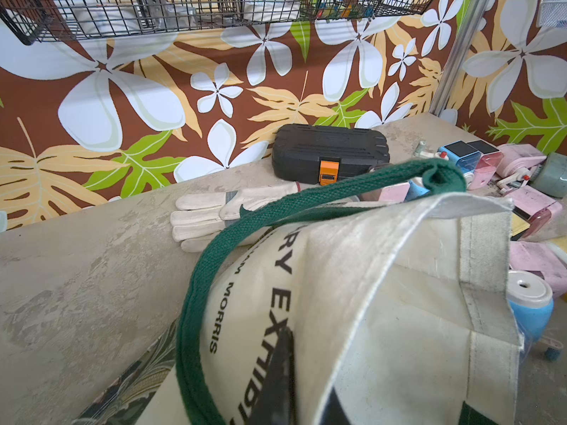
How much distance lies between the point located at (x=329, y=151) and the spot at (x=426, y=98), point to point (cm)?
51.6 cm
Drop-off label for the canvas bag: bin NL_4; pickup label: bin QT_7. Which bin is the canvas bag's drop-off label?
The drop-off label for the canvas bag is bin NL_4.
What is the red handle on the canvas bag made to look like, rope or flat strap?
The handle is green, and it looks like a flat strap.
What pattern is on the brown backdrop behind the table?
It has large white flowers with tan and green leaves.
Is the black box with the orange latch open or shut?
The black box is shut.
